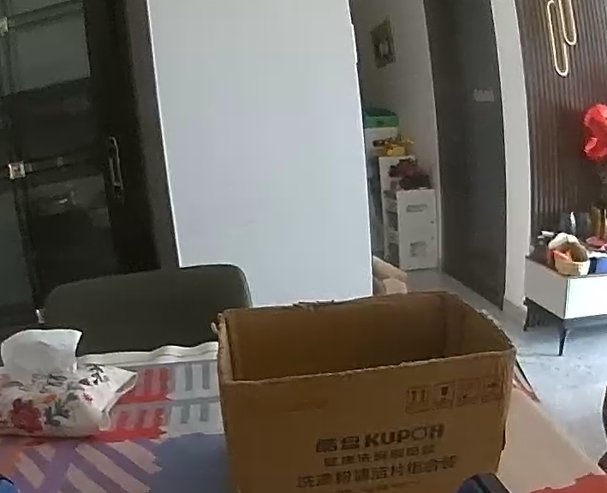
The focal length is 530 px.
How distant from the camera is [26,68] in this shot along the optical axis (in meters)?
1.48

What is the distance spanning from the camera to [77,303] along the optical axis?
0.86 m

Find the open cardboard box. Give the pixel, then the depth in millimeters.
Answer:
(364, 406), 374 millimeters

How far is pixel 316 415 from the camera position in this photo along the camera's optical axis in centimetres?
37.2

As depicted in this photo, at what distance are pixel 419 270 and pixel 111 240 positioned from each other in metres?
2.71

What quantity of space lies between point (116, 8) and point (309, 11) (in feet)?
1.95

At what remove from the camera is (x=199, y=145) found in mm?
1517

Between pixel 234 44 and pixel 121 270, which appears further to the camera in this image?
pixel 121 270

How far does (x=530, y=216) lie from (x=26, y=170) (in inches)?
91.54

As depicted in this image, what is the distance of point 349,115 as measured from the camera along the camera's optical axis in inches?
62.25

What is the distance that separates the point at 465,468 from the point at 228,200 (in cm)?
125.8

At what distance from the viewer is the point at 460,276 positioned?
3.64 metres

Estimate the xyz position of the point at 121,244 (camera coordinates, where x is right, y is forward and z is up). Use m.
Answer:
(-0.582, 1.622, 0.016)

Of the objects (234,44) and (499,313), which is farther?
(499,313)

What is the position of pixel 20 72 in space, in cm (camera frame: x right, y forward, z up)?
(-89.1, 147.5, 60.3)

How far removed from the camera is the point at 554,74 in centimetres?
240.9

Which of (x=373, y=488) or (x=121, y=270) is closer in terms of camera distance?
(x=373, y=488)

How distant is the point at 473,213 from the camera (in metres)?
3.39
